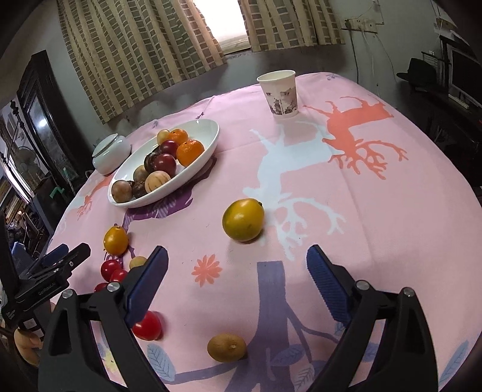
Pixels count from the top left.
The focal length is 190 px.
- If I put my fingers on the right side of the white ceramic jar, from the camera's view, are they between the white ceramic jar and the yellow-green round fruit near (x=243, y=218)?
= yes
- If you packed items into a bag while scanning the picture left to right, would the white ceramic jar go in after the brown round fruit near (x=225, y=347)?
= no
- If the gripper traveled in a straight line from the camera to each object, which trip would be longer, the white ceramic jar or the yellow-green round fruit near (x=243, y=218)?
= the white ceramic jar
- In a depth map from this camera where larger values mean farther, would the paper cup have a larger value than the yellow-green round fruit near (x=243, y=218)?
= yes
